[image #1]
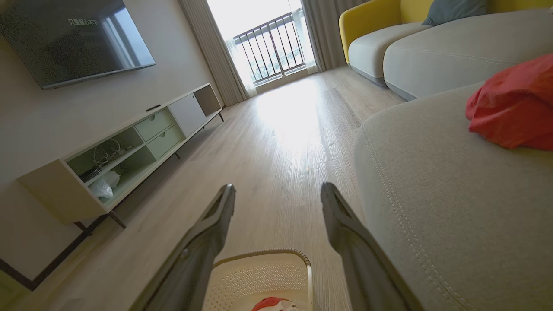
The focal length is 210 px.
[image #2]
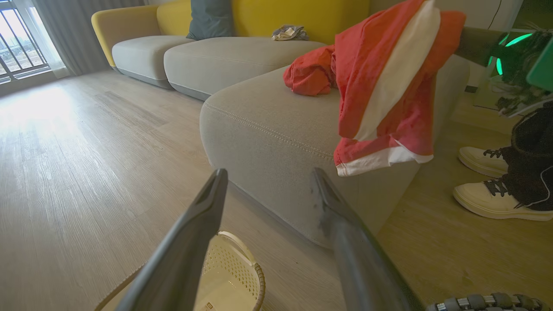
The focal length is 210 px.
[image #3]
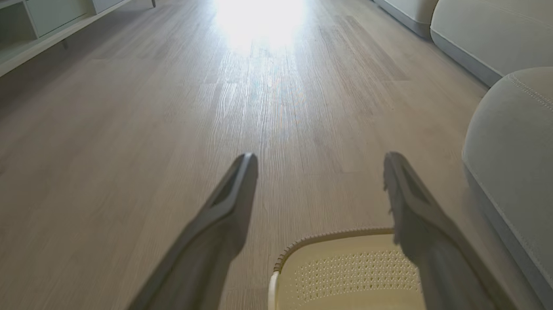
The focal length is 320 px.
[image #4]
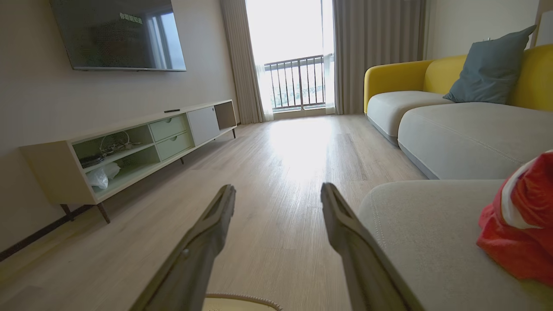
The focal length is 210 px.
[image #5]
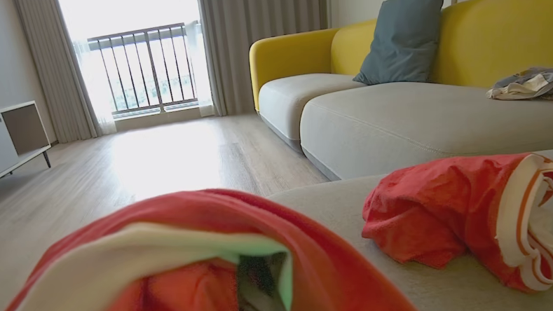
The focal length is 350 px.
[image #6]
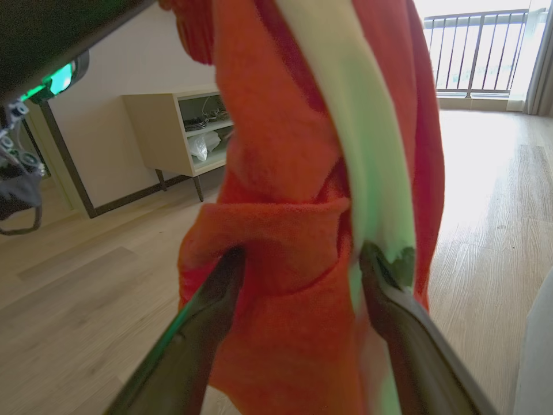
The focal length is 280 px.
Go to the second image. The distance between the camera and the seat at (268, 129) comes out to 0.5 meters.
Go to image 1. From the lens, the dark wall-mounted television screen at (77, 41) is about 1.4 meters away.
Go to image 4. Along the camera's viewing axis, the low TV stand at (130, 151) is 1.3 meters out.
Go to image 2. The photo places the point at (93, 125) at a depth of 1.3 meters.
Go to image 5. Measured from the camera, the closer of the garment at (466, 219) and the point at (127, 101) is the garment at (466, 219).
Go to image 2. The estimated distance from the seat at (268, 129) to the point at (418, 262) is 0.5 meters.
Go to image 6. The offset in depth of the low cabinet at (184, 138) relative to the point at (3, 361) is 0.6 meters.
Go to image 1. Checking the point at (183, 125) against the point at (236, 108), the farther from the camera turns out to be the point at (236, 108).
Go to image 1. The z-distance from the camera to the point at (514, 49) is 0.6 meters.
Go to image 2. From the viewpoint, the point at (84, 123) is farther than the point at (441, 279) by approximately 0.8 meters.
